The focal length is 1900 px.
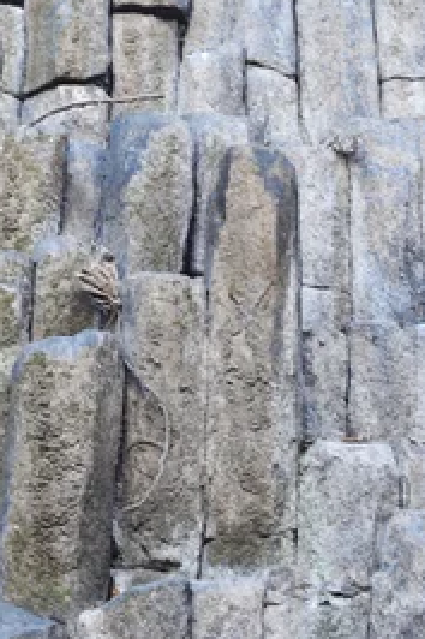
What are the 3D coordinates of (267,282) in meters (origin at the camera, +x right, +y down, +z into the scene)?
(0.36, -0.24, 12.48)

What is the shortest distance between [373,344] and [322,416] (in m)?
0.65

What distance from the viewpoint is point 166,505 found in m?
12.0

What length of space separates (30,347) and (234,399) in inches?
54.6

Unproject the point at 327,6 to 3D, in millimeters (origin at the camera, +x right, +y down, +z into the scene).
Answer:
(916, -2494, 15162)

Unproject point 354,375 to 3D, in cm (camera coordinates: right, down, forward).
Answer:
(97, 39, 1307)

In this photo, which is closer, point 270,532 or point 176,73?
point 270,532

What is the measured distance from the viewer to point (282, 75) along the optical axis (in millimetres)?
14992

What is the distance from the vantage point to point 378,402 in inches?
508

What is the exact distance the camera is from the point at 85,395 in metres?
11.6

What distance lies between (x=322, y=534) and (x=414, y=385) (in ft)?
4.83

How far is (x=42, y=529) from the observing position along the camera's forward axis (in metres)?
11.4

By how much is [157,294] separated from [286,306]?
0.86 m

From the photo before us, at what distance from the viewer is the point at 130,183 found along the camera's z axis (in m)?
13.2

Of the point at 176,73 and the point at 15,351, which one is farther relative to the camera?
the point at 176,73

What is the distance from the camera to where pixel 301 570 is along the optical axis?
1144 cm

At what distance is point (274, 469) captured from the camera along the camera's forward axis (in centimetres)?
1212

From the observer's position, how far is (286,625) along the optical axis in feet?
37.0

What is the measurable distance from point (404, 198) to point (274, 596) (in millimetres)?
3848

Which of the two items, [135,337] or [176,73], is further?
[176,73]

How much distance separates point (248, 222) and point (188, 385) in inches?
47.9
